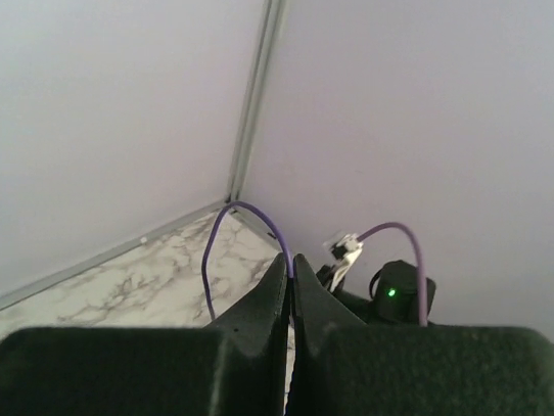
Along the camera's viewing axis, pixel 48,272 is 0.794 m out.
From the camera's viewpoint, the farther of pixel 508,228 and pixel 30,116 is pixel 508,228.
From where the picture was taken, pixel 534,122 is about 0.622 m away.
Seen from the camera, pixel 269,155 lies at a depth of 1.016 m.
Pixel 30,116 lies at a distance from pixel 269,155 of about 0.536 m.
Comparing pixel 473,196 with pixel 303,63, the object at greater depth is pixel 303,63.
